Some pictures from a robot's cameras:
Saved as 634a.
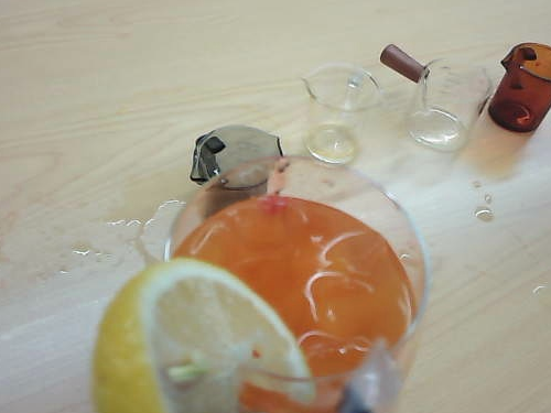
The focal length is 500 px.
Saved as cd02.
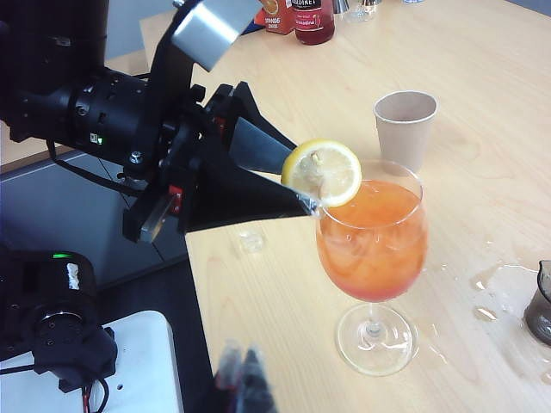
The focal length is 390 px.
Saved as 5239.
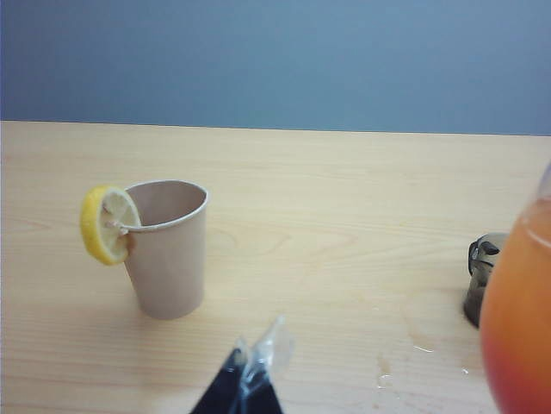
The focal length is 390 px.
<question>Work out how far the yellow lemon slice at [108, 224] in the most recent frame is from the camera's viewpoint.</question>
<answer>It's roughly 25.1 cm from the lens.</answer>
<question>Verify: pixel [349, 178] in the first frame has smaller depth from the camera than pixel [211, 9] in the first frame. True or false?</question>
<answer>true</answer>
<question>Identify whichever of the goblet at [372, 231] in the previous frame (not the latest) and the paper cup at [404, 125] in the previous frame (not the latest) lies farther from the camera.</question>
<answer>The paper cup, by depth.</answer>
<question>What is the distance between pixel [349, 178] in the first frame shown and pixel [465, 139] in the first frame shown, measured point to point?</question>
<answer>Around 12.6 cm.</answer>
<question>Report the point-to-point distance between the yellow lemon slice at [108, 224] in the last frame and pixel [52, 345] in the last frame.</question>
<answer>That's roughly 11.6 cm.</answer>
